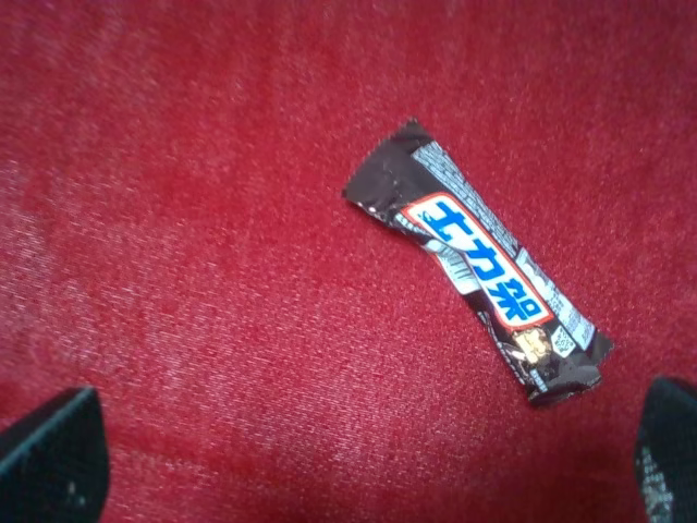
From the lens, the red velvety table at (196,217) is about 9.6 inches away.
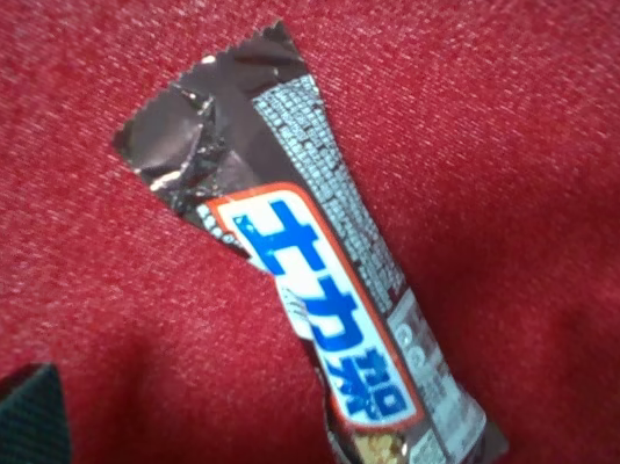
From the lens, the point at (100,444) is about 6.6 inches away.
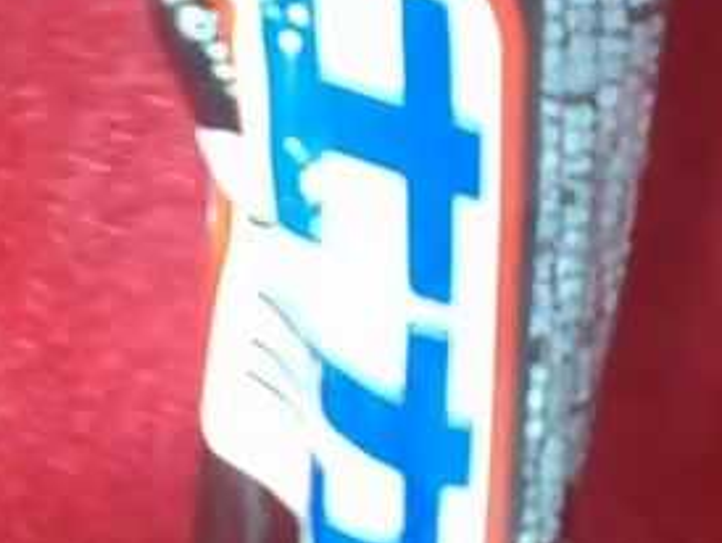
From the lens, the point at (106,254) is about 6.2 inches away.
